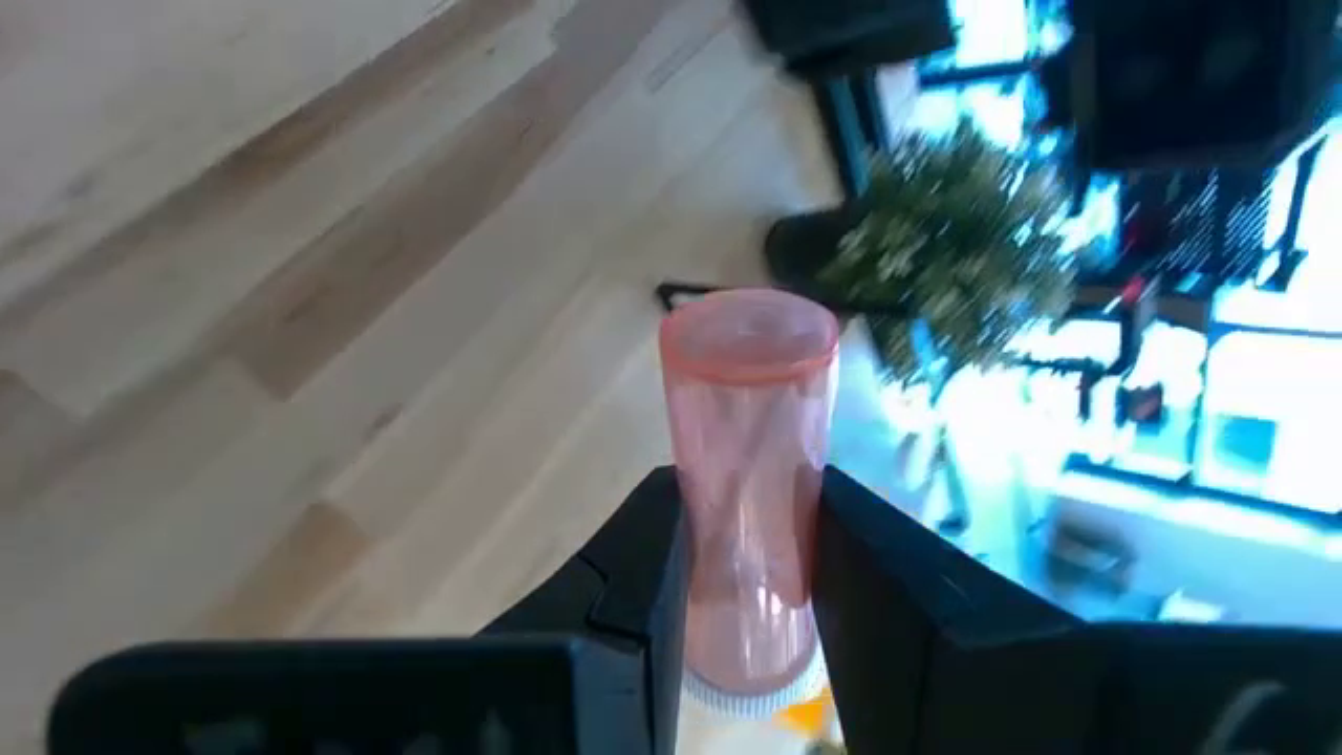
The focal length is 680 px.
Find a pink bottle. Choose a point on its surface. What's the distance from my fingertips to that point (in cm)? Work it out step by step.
Where the fingertips would meet: pixel (750, 493), depth ≈ 10.9 cm
Pink bottle: pixel (747, 338), depth ≈ 9.4 cm
Ahead = object depth − fingertip depth = 9.4 − 10.9 = -1.5 cm
Right of the fingertips ≈ -0.2 cm
Down from the fingertips ≈ -2.4 cm
Distance = √(ahead² + right² + down²) = √((-1.5)² + (-0.2)² + (-2.4)²) = 2.8 cm
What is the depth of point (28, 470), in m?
0.238
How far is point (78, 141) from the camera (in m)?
0.234
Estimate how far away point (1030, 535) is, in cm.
444.7
